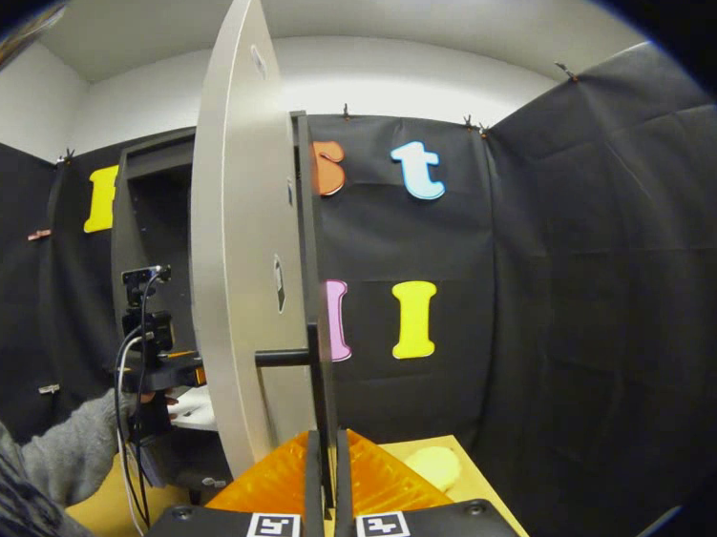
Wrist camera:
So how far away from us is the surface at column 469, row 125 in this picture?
About 43.7 inches
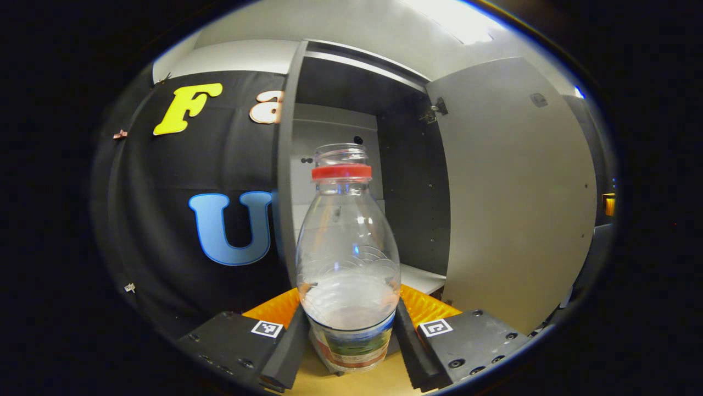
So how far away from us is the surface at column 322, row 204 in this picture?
About 3.4 inches
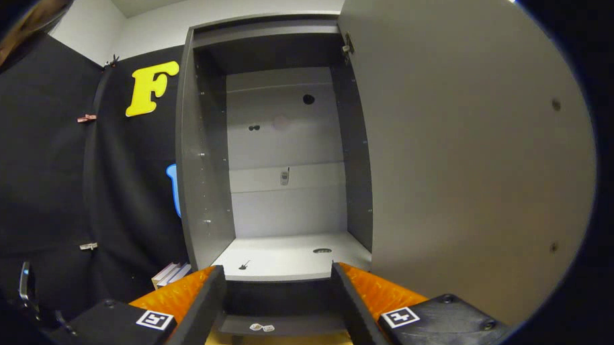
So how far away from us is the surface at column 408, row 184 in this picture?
About 11.1 inches
